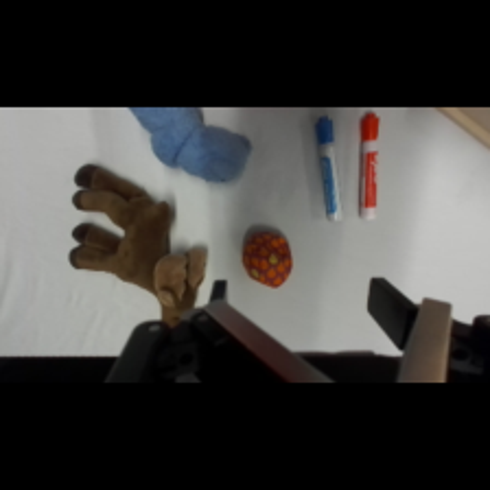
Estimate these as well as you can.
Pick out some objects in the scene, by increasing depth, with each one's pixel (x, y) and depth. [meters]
blue plush toy: [180, 136], 0.267 m
red marker: [370, 123], 0.298 m
blue marker: [324, 125], 0.299 m
orange patterned ball: [267, 259], 0.318 m
brown plush toy: [143, 257], 0.319 m

